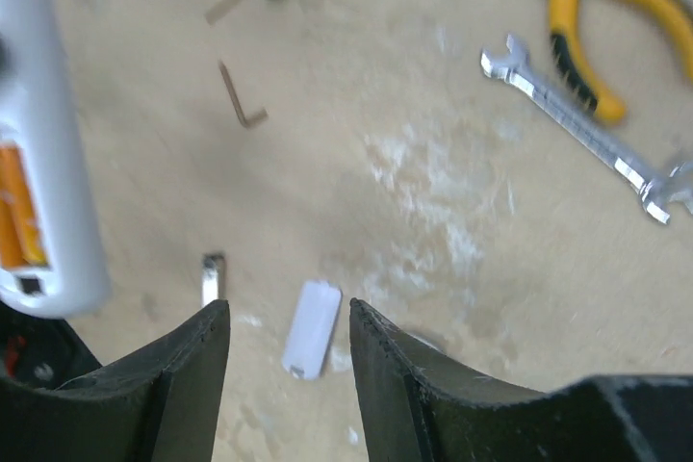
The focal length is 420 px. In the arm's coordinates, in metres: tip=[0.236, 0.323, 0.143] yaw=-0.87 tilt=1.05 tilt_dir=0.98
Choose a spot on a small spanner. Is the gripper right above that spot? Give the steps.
Small spanner: pixel (660, 188)
Where the gripper would land: (378, 310)
Gap right in the image ≈ 0.145 m
Gap up in the image ≈ 0.059 m
Image right, in the arm's axes = (cos(yaw), sin(yaw)) = (cos(-0.87), sin(-0.87)) = (0.645, -0.764)
Image up, in the arm's axes = (-sin(yaw), cos(yaw)) = (0.764, 0.645)
Move = gap right · image right + gap up · image up = 0.145 · (0.645, -0.764) + 0.059 · (0.764, 0.645) = (0.139, -0.073) m
Target = tip + move = (0.236, 0.323) + (0.139, -0.073) = (0.375, 0.250) m
Distance to move = √(0.139² + (-0.073)²) = 0.157 m
Lined up (within 0.02 m)? 0.157 ≥ 0.02, so no
